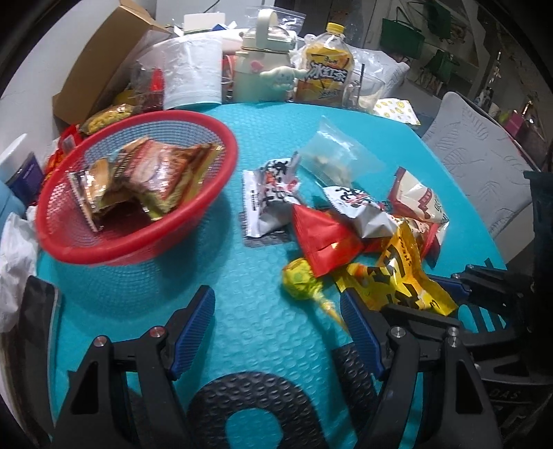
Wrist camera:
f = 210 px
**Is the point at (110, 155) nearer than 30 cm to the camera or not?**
Yep.

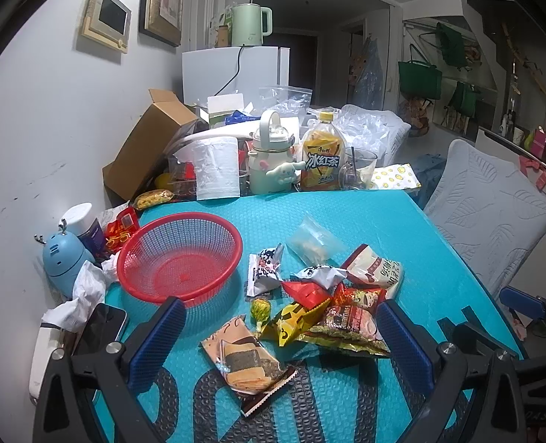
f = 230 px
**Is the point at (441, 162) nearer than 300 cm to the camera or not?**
Yep.

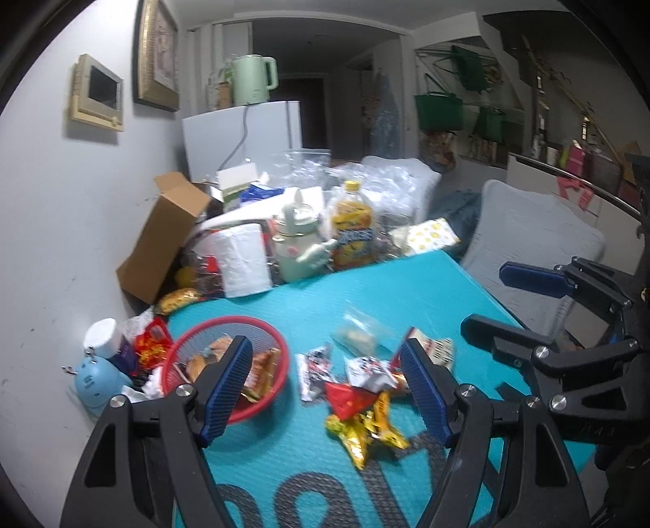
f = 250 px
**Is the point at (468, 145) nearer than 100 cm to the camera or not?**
Nope.

